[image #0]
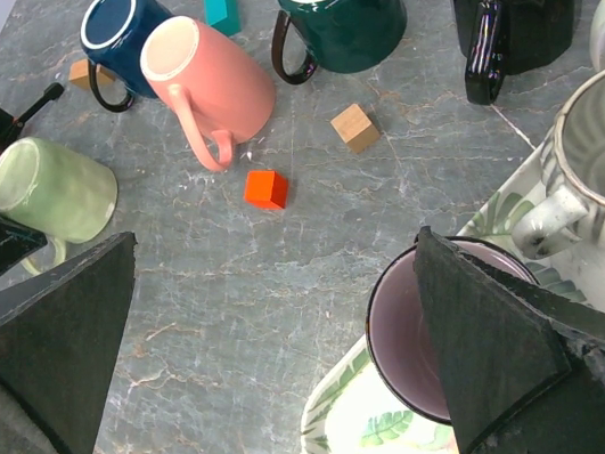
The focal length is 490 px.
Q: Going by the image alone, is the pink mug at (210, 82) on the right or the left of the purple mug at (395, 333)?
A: Left
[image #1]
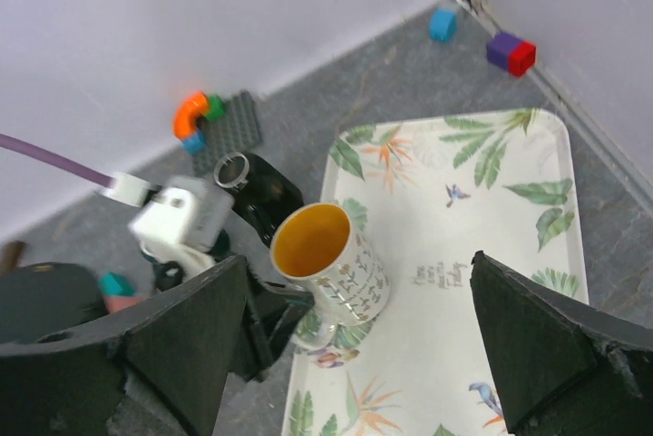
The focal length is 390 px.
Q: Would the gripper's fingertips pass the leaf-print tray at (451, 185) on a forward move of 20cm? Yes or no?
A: No
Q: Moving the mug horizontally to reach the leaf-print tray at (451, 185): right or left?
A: Right
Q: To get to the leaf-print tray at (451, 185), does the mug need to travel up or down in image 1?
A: Up
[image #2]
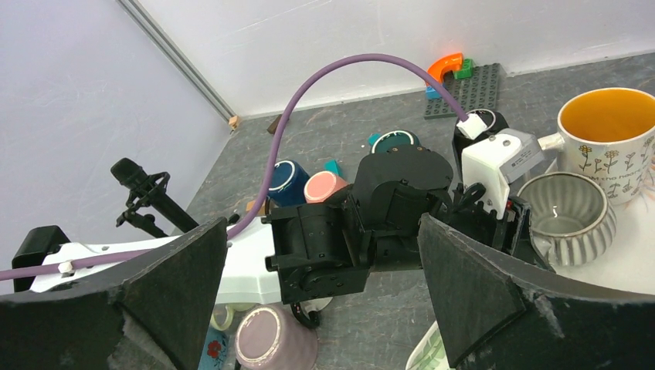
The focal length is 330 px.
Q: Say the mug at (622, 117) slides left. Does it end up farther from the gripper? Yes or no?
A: No
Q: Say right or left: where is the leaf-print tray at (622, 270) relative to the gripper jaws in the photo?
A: Right
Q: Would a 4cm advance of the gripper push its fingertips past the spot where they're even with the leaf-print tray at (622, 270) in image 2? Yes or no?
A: No
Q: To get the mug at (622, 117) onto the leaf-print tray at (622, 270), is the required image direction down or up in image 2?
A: Down
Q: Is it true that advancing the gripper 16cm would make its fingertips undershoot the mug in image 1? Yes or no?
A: No
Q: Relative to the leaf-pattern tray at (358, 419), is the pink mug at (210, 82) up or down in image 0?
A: Up
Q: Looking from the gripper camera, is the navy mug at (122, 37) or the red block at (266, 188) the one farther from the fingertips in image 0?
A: The navy mug
